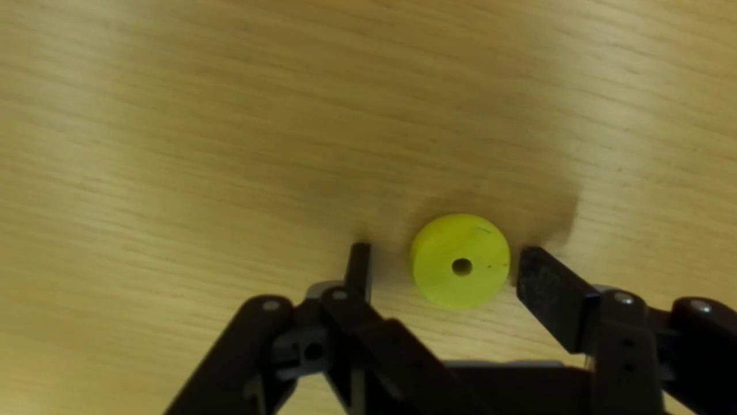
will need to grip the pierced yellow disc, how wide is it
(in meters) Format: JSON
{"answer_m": 0.036}
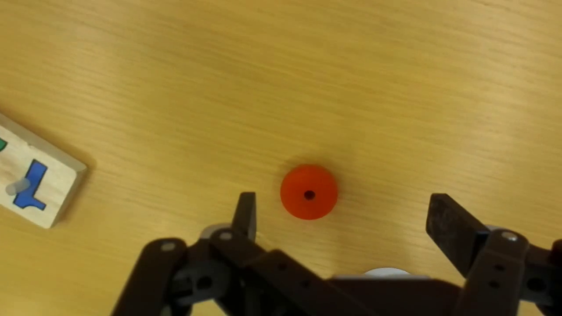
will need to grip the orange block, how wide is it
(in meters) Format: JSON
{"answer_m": 0.038}
